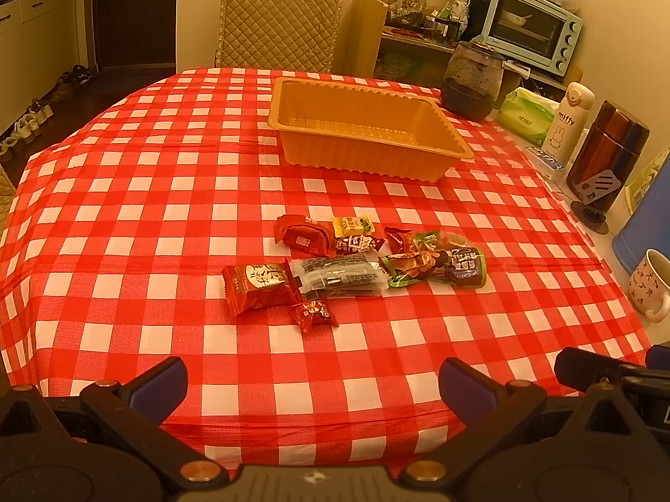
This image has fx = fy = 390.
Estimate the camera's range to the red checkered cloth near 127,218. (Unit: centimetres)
It's about 39.3 cm away.
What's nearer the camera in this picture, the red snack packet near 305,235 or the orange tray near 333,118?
It looks like the red snack packet is nearer.
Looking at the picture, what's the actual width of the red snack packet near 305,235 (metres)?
Roughly 0.033 m.
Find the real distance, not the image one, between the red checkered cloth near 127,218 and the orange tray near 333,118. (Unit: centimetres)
Just about 38.0 cm.
